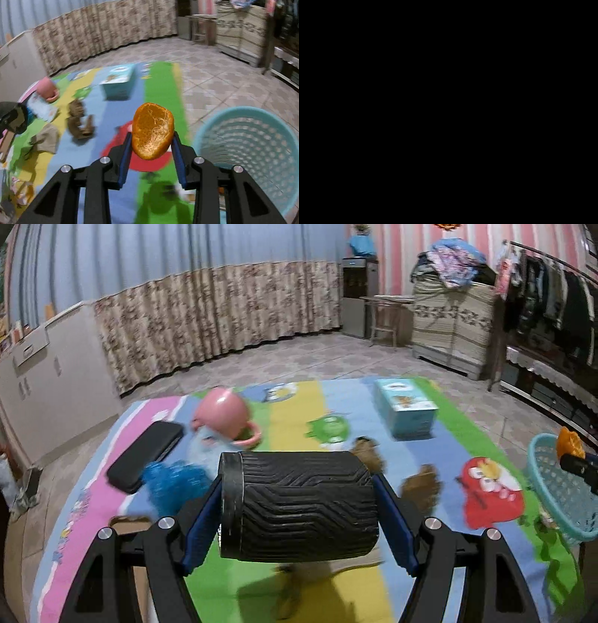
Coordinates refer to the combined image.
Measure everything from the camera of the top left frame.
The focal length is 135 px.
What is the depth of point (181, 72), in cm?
140.8
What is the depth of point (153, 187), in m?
0.161
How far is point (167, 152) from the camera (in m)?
0.210
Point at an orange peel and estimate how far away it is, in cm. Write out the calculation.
Location: (153, 131)
Edges: (132, 128), (173, 136)
Size in pixels = sqrt((173 - 132)^2 + (136 - 128)^2) = 42 px
Actual size: about 3.4 cm
Distance = focal length * actual size / size in pixels = 135 * 3.4 / 42 = 10.9 cm
